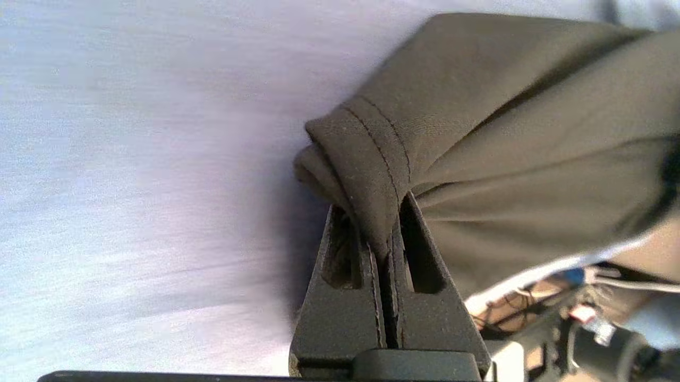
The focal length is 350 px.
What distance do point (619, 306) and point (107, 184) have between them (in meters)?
1.55

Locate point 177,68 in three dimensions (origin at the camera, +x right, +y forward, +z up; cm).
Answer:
(-6.1, 12.7, 4.8)

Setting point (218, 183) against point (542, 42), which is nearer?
point (218, 183)

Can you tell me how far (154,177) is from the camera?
0.409 ft

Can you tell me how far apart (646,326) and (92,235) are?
4.933ft

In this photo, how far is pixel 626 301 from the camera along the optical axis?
3.903 feet

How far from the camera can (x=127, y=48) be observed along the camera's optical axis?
117 mm

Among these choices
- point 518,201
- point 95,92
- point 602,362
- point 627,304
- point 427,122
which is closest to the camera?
point 95,92

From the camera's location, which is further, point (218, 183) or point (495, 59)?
point (495, 59)

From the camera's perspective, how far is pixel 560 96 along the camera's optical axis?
22.0 cm

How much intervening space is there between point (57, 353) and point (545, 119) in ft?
0.89

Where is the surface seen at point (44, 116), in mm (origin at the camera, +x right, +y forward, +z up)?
(-93, 107, 25)

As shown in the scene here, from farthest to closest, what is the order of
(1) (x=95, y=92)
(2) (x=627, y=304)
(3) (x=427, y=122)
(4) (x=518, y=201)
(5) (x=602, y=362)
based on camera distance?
(2) (x=627, y=304), (5) (x=602, y=362), (4) (x=518, y=201), (3) (x=427, y=122), (1) (x=95, y=92)

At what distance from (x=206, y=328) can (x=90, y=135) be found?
8.9 cm

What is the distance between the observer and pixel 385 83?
16.9 cm

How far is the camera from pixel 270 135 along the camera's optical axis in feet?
0.49

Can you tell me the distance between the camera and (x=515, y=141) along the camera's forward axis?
209mm

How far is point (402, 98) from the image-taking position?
170 millimetres

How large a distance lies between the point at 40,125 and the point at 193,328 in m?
0.09

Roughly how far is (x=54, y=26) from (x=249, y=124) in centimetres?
6.8

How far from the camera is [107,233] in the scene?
0.388 ft

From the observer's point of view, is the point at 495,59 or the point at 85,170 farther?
the point at 495,59

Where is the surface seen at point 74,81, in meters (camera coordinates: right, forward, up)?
(-0.086, 0.110, 0.038)
